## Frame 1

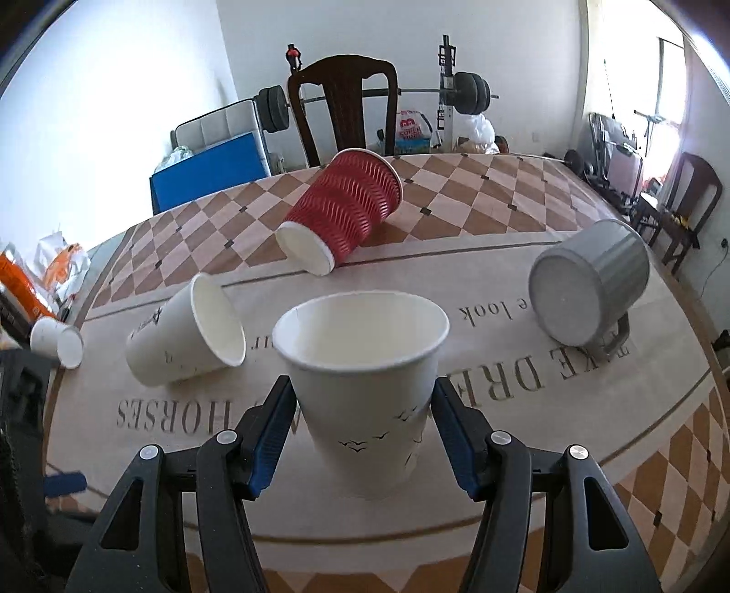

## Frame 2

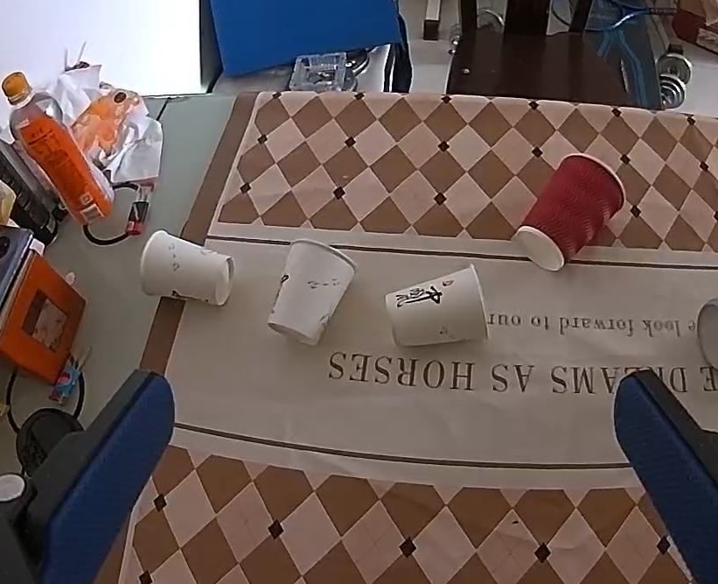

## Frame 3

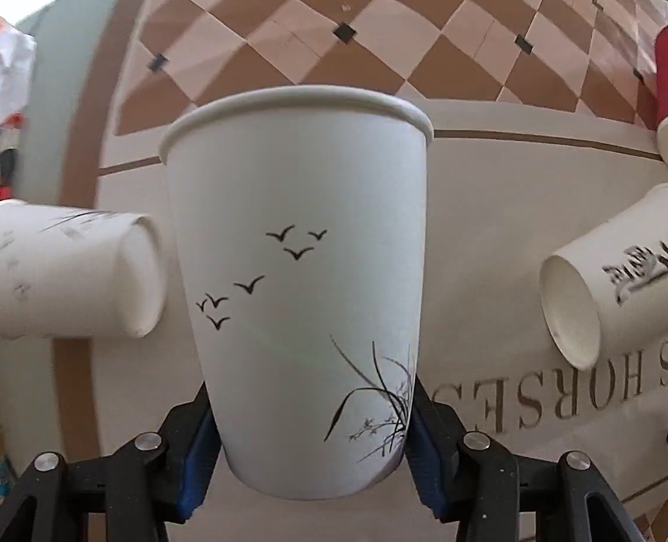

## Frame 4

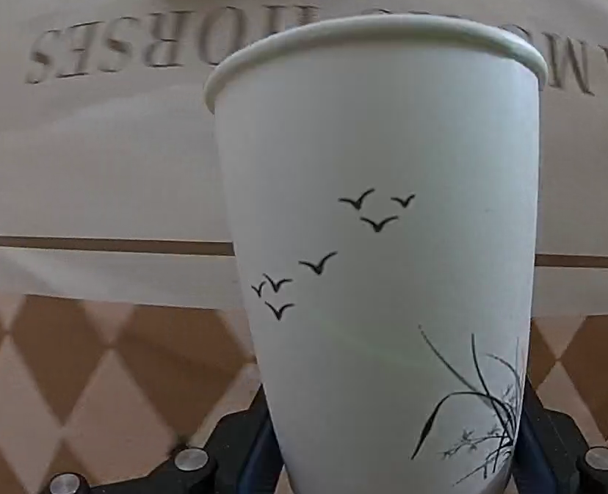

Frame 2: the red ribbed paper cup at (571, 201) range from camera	0.53m
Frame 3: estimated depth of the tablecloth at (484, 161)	0.17m
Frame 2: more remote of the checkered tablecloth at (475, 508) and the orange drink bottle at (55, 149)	The orange drink bottle
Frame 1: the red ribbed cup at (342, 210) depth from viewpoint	0.23m
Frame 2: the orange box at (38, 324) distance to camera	0.52m
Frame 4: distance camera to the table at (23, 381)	0.18m
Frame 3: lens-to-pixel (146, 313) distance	0.15m
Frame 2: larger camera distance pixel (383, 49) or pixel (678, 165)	Pixel (383, 49)
